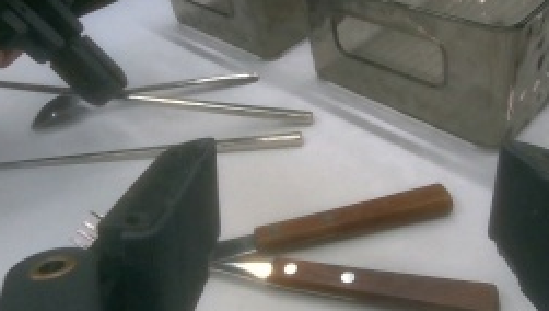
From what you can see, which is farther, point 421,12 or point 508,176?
point 421,12

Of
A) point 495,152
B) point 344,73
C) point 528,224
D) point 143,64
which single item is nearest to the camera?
point 528,224

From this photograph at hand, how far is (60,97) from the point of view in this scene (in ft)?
1.273

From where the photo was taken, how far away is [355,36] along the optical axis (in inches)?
13.70

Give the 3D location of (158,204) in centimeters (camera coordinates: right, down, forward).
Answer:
(-1.8, 0.8, 7.5)

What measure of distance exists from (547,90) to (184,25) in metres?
0.333

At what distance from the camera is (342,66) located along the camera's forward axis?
31.6cm

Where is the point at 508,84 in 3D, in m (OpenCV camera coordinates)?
(0.117, -0.035, 0.227)

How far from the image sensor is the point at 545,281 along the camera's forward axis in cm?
8.0

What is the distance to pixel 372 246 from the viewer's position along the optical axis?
22.8cm

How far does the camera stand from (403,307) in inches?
7.85

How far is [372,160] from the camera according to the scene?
0.892ft

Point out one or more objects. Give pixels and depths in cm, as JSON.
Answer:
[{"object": "wooden-handled knife", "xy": [375, 281], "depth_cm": 20.1}, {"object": "metal chopstick", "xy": [222, 106], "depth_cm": 34.0}]

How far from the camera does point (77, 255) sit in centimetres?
7.1

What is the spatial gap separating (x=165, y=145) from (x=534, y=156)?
26.8cm

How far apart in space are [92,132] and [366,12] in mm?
216

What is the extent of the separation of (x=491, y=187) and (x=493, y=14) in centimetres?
19.3

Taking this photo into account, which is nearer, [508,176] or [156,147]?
[508,176]
